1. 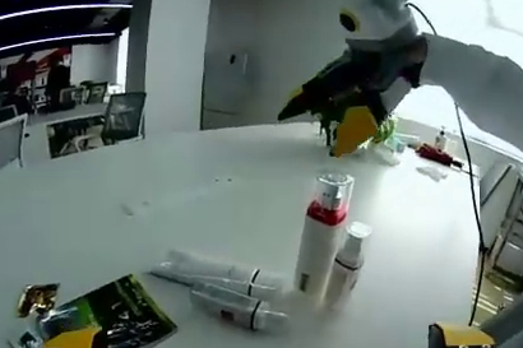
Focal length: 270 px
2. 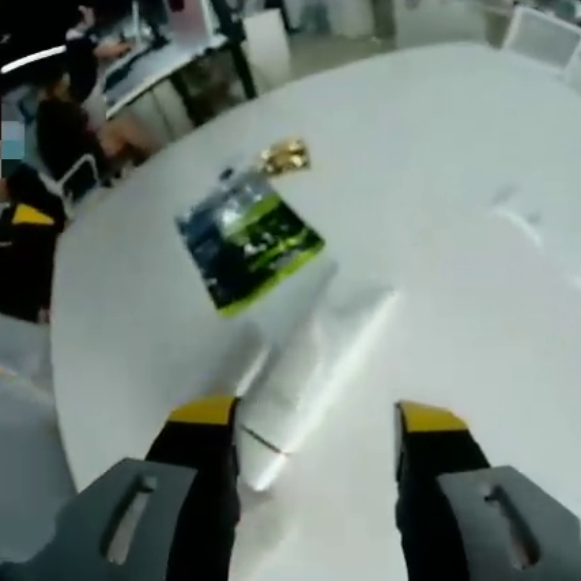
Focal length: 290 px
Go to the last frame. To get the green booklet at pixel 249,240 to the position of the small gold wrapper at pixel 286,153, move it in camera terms 2.7 centimetres to the right, 12.1 centimetres up and 7.0 centimetres forward.
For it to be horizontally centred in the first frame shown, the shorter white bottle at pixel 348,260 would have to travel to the left.
